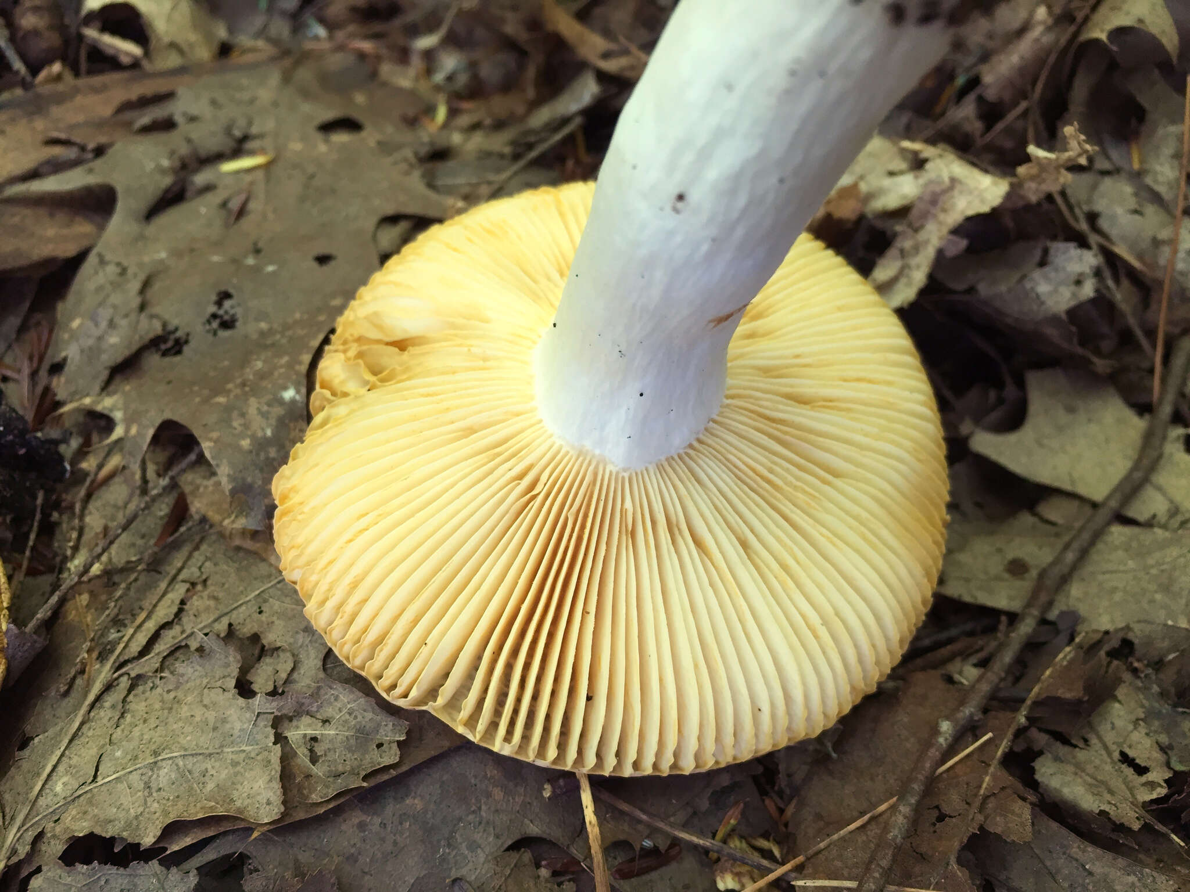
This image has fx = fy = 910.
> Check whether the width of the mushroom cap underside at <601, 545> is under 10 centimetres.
yep
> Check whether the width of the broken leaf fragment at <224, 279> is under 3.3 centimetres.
nope
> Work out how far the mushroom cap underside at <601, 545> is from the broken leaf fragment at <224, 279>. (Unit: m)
0.09 metres
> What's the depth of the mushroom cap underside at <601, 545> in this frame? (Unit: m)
0.10 metres
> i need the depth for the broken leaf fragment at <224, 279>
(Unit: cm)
15 centimetres
